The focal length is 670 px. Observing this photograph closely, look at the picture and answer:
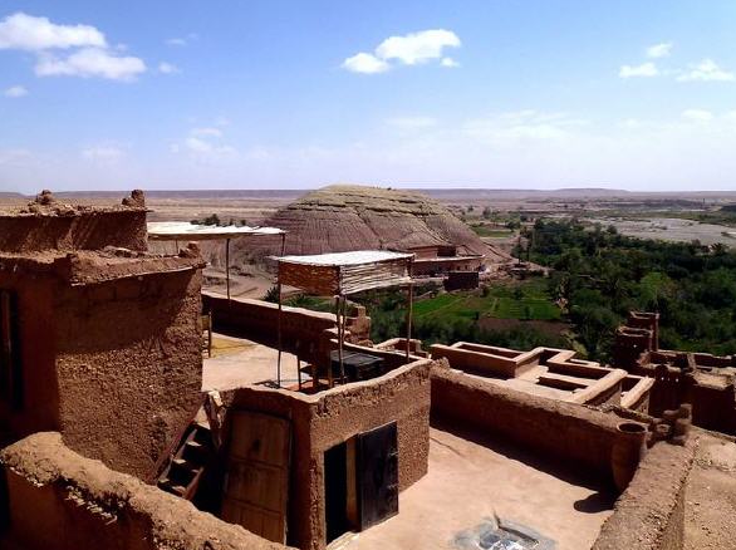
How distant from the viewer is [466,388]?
1271 cm

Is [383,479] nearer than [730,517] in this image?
Yes

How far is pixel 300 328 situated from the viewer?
44.0ft

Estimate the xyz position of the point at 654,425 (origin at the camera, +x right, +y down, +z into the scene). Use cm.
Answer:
(491, 257, 1151)

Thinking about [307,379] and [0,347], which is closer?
[0,347]

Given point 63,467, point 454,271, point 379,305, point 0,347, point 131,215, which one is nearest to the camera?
point 63,467

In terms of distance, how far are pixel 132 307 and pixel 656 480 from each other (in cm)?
732

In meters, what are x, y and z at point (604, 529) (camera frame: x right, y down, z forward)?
(2.77, 2.98, 7.87)

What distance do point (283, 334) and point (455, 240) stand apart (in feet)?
217

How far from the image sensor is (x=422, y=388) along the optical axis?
34.3 feet

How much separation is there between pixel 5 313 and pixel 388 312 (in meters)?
39.4

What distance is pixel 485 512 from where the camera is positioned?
9608 millimetres

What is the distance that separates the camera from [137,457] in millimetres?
8467

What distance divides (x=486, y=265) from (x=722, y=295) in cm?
2513

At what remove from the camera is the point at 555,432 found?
11484 mm

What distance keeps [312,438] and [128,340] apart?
101 inches

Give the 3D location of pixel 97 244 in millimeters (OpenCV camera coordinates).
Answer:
(-4175, -474, 10284)

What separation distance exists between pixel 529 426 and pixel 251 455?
5.49 metres

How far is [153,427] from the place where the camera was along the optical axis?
8611mm

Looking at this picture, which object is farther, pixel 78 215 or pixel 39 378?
pixel 78 215

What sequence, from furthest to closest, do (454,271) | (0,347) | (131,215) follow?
(454,271), (131,215), (0,347)

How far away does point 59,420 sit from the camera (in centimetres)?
753

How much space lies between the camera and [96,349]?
786cm
